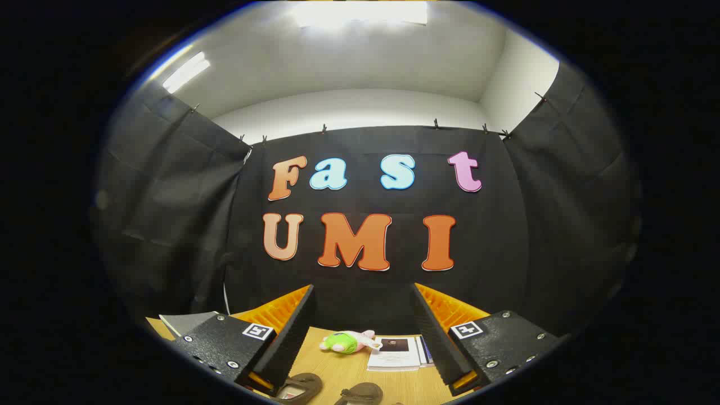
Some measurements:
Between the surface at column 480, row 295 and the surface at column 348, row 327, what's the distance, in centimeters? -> 68.5 centimeters
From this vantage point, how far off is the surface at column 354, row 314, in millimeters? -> 770 millimeters
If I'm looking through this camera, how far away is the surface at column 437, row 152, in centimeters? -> 103.2 centimeters
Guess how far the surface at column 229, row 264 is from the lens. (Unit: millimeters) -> 927 millimeters
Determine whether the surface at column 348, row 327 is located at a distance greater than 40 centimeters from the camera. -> Yes
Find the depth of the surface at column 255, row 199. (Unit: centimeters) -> 110.7 centimeters
